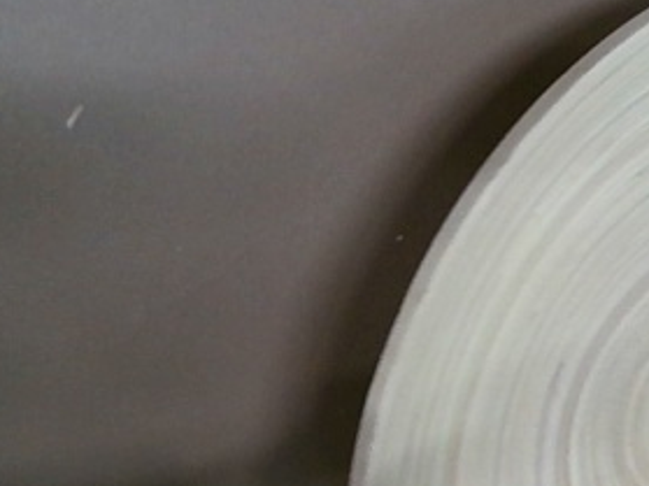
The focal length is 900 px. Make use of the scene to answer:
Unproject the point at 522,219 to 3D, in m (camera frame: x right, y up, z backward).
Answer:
(0.050, 0.006, -0.226)

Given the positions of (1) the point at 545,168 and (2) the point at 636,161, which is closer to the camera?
(1) the point at 545,168

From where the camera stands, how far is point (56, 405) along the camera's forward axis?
0.228 m

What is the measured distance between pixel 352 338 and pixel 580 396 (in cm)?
7.8

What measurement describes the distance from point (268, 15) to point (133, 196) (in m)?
0.054

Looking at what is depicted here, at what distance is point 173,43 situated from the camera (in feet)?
0.715

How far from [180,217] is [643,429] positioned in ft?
0.567

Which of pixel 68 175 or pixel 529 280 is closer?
pixel 68 175

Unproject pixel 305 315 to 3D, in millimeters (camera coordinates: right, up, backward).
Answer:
(-5, -20, -250)

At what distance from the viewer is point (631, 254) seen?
0.872ft

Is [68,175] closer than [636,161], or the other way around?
[68,175]

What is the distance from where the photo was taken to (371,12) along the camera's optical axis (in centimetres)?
23.5

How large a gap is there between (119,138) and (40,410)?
69mm

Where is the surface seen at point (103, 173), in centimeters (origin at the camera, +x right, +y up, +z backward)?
(-5.1, 1.6, -21.9)

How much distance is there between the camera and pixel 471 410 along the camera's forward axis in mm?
245

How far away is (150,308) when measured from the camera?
23.1cm

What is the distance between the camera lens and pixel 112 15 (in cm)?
21.2

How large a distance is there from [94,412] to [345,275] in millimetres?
75

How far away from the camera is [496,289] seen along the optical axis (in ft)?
0.761

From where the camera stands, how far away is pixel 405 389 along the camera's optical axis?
0.219 metres

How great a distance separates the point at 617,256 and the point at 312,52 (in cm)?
10.8
